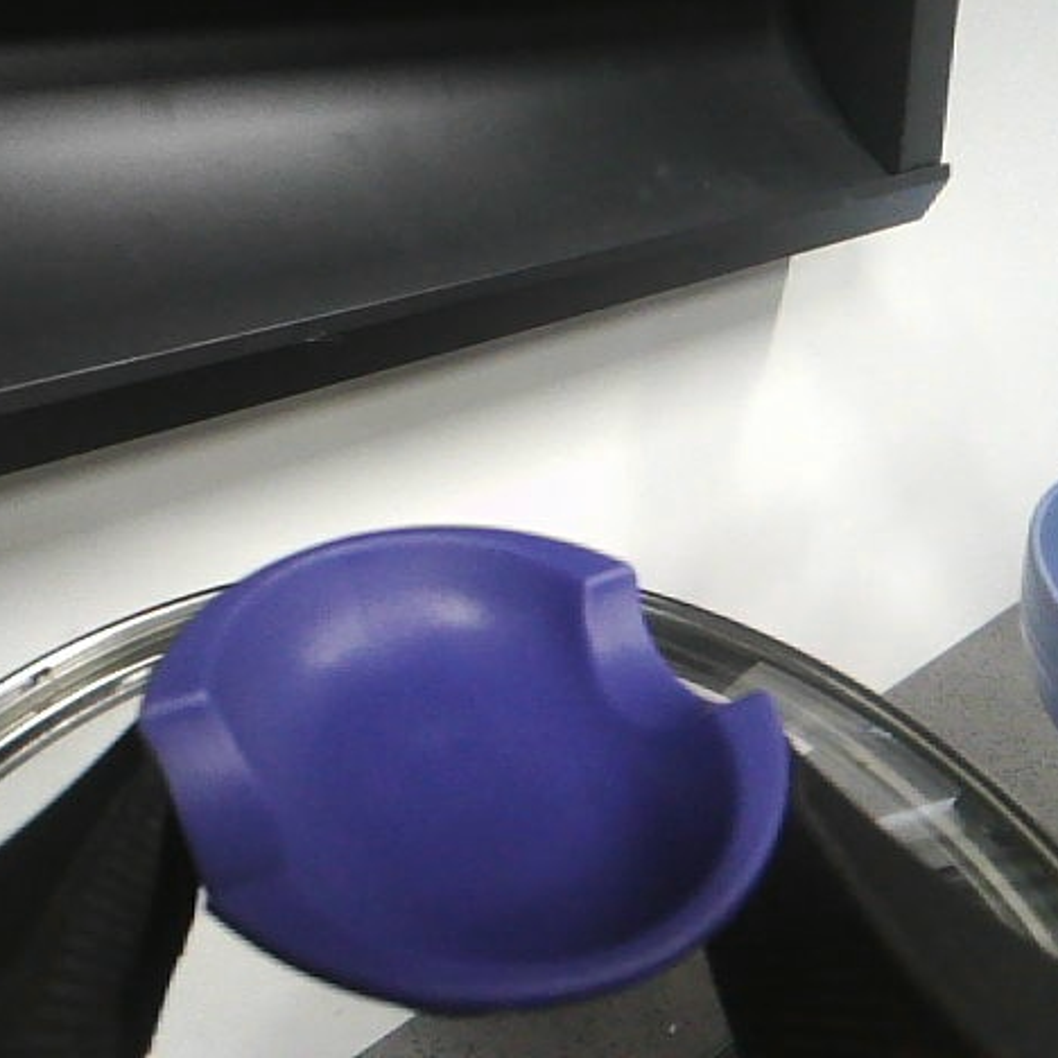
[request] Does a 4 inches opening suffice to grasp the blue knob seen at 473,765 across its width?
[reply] Yes
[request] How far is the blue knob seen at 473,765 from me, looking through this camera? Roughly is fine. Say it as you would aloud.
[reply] Five inches
